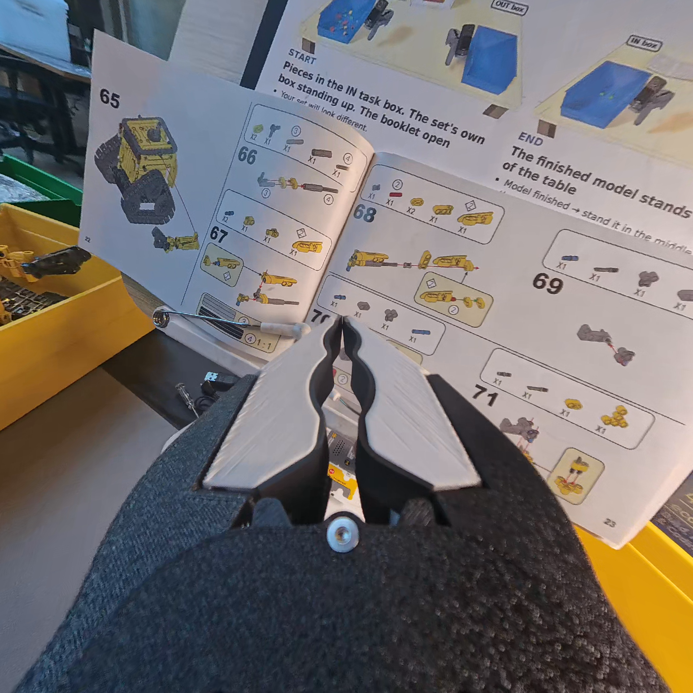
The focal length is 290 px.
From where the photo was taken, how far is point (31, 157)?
7.699 feet

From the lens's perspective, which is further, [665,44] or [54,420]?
[54,420]

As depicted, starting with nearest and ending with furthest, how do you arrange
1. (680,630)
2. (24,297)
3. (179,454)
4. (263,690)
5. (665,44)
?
1. (263,690)
2. (179,454)
3. (665,44)
4. (680,630)
5. (24,297)

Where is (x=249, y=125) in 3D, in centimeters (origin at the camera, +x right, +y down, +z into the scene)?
(-5.1, -11.6, 15.3)

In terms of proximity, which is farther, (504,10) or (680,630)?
(680,630)

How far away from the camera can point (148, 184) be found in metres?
0.18

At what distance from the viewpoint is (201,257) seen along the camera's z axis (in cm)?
16.9

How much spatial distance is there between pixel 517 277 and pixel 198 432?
14.6cm

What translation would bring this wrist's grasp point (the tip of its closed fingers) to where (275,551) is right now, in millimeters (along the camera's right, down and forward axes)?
(-12, 49, -103)

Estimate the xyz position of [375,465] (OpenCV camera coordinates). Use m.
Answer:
(0.007, 0.029, 0.070)

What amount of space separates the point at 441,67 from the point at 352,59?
47 mm

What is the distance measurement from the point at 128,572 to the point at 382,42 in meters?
0.23

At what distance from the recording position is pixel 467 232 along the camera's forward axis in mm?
143

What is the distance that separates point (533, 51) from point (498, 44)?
0.02 meters

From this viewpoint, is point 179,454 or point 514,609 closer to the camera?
point 514,609

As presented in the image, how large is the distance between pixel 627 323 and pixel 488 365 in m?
0.06

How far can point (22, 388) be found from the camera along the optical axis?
0.838ft

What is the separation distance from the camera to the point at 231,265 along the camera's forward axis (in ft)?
0.53

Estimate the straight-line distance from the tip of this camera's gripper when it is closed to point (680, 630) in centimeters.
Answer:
35.4

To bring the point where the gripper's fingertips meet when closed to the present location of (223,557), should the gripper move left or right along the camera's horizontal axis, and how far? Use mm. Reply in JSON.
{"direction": "left", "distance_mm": 21}

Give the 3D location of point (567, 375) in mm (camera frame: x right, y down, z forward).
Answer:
(103, 14, 136)

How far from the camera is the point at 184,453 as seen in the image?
0.229 ft

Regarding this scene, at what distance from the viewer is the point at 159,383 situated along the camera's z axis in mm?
338

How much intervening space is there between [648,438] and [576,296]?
69mm

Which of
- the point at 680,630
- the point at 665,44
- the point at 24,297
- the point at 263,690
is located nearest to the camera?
the point at 263,690

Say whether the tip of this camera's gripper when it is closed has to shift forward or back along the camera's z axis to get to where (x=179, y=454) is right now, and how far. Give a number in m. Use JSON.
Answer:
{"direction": "back", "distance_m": 0.083}

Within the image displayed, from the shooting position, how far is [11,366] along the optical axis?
0.777 feet
